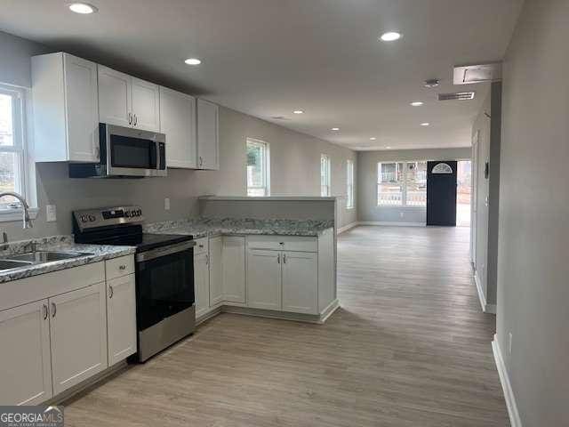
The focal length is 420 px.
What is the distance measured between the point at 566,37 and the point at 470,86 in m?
3.48

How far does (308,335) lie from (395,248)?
5.31 metres

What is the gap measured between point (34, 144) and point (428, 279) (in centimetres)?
508

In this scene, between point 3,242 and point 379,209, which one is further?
point 379,209

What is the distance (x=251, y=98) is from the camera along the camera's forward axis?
5195mm

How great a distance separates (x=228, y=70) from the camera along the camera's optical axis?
4000 millimetres

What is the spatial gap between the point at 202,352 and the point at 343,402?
1.34 m

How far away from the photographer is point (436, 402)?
8.81ft

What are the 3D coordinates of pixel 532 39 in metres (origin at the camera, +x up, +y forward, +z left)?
(0.92, 2.24, -1.31)

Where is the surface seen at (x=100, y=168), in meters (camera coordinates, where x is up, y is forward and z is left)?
(0.35, 3.30, 1.44)

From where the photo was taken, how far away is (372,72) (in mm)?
4078

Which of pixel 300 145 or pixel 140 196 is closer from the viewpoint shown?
pixel 140 196

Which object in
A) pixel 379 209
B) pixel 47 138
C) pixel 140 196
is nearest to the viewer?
pixel 47 138

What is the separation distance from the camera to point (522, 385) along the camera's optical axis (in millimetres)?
2270

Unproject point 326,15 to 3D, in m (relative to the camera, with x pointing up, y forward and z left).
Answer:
(1.28, 2.73, -0.27)

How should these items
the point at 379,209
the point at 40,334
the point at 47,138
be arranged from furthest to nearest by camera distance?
the point at 379,209 → the point at 47,138 → the point at 40,334

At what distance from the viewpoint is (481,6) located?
2.62 metres

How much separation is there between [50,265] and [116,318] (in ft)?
2.37

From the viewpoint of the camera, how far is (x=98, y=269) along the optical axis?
9.45ft

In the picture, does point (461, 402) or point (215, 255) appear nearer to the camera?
point (461, 402)

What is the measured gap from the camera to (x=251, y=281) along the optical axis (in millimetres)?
4434

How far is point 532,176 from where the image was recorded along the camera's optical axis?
6.96 feet

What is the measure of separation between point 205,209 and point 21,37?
263 cm
